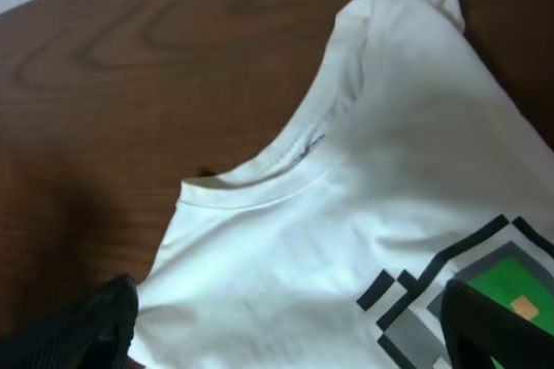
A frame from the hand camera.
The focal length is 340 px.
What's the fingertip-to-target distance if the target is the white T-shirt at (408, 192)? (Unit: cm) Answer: 13.5
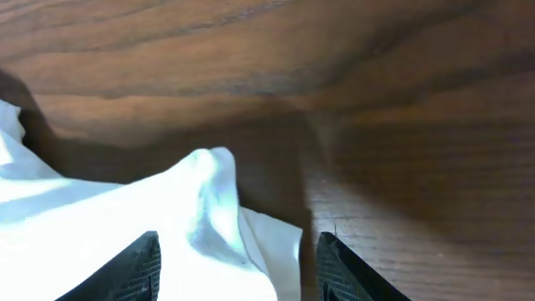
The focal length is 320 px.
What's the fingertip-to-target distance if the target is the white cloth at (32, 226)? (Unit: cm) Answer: 12.7
